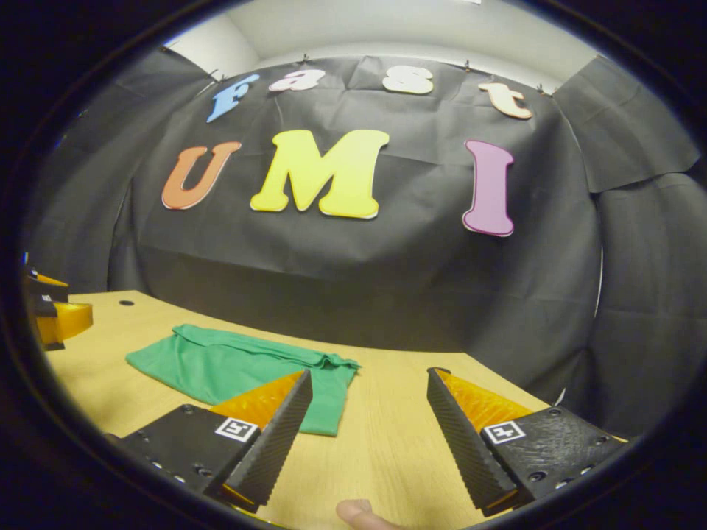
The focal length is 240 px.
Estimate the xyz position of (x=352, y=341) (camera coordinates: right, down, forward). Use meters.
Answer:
(-0.005, 0.221, 0.575)

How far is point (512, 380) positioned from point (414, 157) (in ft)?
2.556

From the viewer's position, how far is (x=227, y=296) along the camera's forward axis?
0.563m

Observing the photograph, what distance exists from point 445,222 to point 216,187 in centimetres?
66.6

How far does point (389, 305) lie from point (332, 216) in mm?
281

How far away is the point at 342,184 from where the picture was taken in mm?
574

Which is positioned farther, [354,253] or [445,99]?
[445,99]

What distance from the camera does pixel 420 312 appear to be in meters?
0.556

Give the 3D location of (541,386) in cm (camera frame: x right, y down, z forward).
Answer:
(56.5, 42.3, 44.9)

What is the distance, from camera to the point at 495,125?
1.845 feet

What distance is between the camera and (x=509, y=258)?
523 millimetres

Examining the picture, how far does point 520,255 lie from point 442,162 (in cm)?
36.2

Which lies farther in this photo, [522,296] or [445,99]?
[445,99]

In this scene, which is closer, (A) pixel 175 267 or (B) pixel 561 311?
(B) pixel 561 311

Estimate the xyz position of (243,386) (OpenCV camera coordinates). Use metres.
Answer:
(-0.167, 0.200, 0.276)

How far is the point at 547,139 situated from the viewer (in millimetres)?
510

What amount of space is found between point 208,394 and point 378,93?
3.415ft

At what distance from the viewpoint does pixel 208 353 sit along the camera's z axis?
13.70 inches

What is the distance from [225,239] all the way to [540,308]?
889 millimetres

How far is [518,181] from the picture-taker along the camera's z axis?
0.518 metres

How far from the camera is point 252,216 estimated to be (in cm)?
57.2
